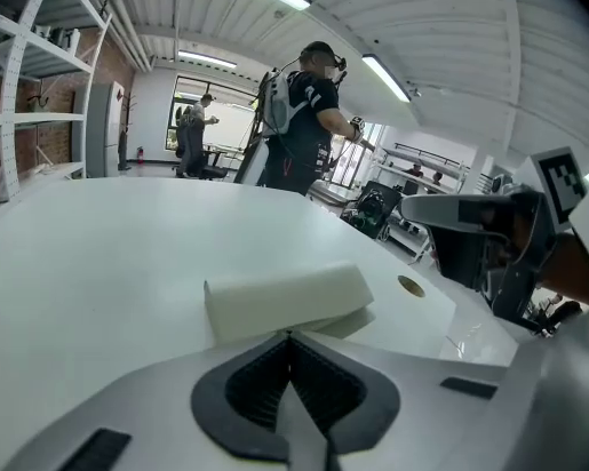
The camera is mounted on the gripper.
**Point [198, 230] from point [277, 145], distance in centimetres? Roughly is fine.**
87 cm

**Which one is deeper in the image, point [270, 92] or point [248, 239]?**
point [270, 92]

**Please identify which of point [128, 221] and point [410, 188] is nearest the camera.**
point [128, 221]

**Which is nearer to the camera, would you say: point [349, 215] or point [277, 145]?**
point [277, 145]

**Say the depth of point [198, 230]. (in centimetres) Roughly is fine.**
23 cm

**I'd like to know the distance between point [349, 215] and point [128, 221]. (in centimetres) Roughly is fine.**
203 cm

